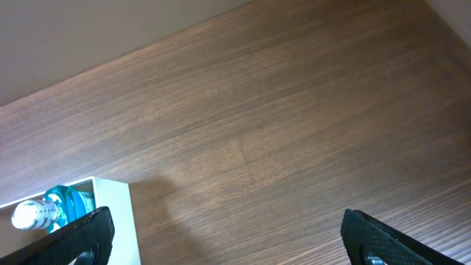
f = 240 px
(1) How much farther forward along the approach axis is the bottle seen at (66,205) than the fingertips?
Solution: Looks like 16.9 cm.
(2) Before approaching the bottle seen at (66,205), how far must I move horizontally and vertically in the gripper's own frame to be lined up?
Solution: Shift 22.0 cm left and 14.5 cm down.
